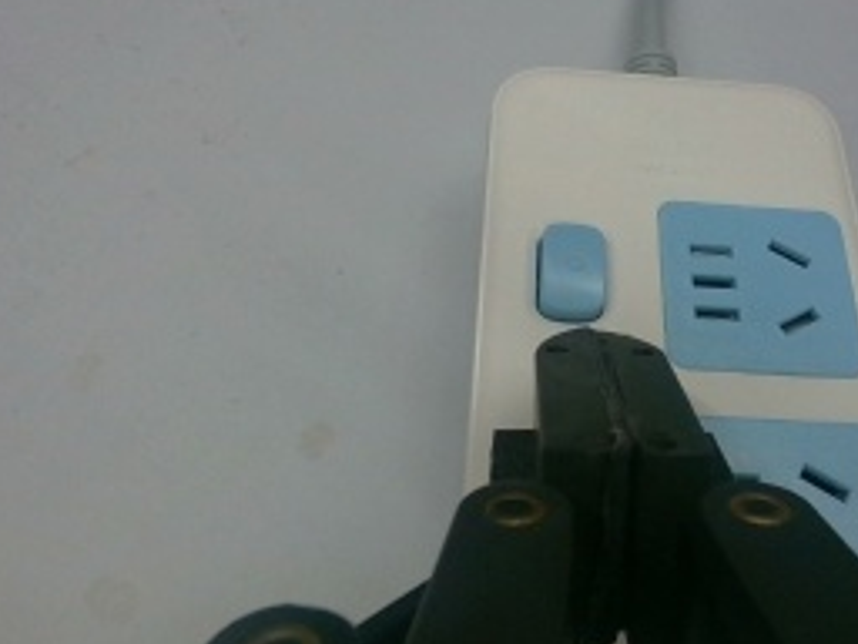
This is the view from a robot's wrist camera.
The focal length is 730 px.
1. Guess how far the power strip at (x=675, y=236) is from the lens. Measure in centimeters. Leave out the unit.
13.0
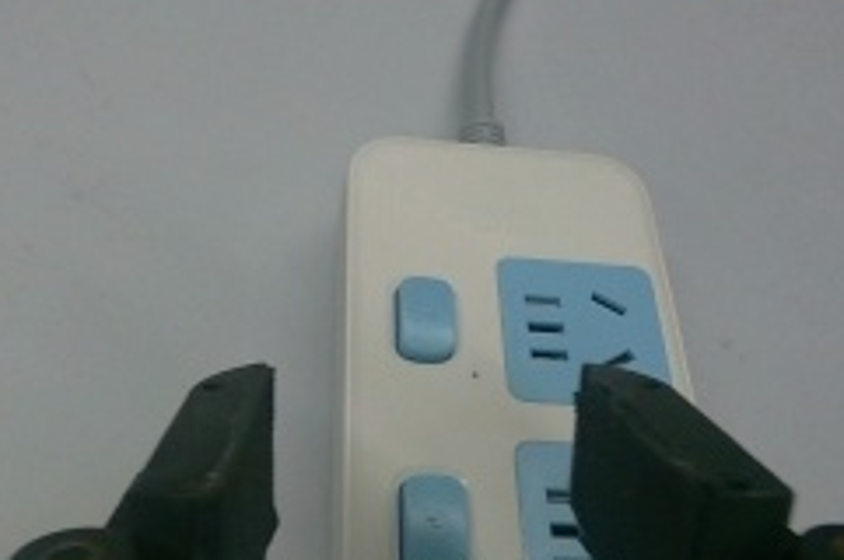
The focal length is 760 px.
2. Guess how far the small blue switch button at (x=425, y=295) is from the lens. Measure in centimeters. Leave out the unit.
15.3
